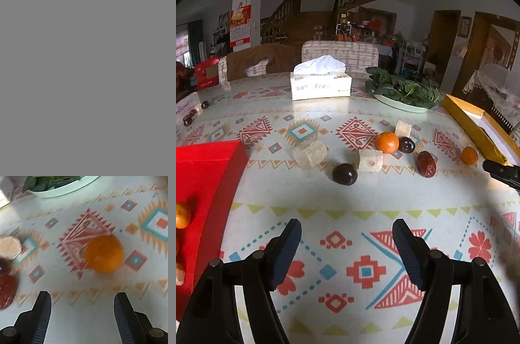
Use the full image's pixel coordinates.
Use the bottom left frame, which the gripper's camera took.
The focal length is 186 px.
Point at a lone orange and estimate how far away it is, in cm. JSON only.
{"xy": [104, 254], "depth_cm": 16.2}
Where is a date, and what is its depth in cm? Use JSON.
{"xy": [2, 291], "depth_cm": 18.8}
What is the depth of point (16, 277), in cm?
22.5
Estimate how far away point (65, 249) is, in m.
0.224
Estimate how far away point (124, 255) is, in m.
0.186
